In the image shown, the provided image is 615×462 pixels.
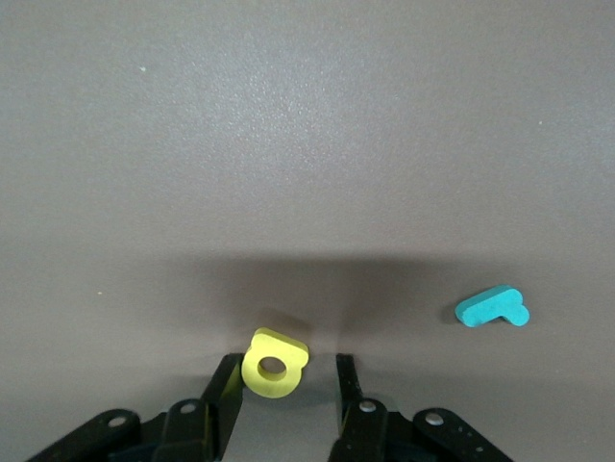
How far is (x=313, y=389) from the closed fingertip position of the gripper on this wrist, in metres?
0.014

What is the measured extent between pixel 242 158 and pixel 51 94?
80 millimetres

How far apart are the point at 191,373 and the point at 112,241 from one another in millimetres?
65

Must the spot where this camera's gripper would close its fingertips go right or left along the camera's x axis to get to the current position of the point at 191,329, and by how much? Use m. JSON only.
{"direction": "left", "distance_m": 0.039}

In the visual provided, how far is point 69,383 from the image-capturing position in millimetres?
158

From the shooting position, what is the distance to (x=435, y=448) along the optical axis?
99mm

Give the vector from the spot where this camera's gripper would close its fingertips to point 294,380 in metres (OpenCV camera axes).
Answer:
(0.004, -0.002, -0.011)

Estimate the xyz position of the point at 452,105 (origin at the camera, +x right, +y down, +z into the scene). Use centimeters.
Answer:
(5.6, -5.1, 14.6)

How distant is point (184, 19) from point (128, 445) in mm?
148

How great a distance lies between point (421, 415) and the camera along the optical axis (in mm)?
110

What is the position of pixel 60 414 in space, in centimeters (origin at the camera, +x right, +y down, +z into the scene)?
(-10.8, 7.8, 16.0)

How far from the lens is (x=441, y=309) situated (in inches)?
6.08

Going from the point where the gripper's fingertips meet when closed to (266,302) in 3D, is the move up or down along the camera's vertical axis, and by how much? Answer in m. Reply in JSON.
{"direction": "up", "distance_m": 0.034}

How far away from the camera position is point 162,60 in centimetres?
14.5

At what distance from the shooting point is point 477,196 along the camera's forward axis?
0.490 feet

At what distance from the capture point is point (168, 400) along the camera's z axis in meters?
0.159

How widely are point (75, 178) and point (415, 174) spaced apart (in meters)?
0.137

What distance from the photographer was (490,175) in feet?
0.487

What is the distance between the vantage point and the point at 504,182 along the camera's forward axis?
0.149 m

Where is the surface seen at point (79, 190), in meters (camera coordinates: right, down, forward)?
(-0.094, -0.018, 0.150)

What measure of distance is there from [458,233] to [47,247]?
169mm

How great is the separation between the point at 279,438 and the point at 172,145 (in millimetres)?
131
